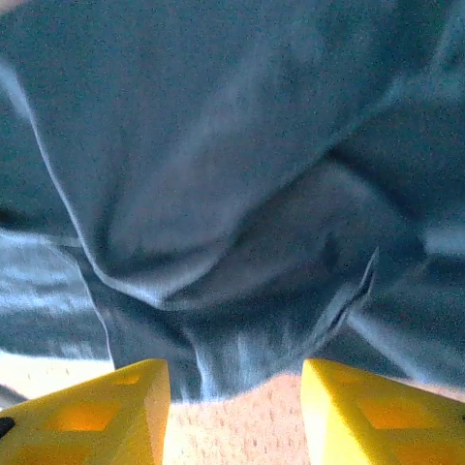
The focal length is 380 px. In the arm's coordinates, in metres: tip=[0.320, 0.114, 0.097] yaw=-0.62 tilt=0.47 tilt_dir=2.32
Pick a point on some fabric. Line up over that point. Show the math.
Fabric: pixel (329, 210)
Spot straight below the gripper: (317, 257)
Offset right in the image ≈ 0.003 m
Offset up in the image ≈ 0.020 m
Image right, in the arm's axes = (cos(yaw), sin(yaw)) = (cos(-0.62), sin(-0.62)) = (0.814, -0.581)
Image up, in the arm's axes = (-sin(yaw), cos(yaw)) = (0.581, 0.814)
Move = offset right × image right + offset up × image up = 0.003 × (0.814, -0.581) + 0.020 × (0.581, 0.814) = (0.014, 0.015) m
Goal = tip + move = (0.320, 0.114) + (0.014, 0.015) = (0.334, 0.129) m
Length of the move = √(0.014² + 0.015²) = 0.021 m
Lined up before moving (within 0.02 m)? 0.021 ≥ 0.02, so no
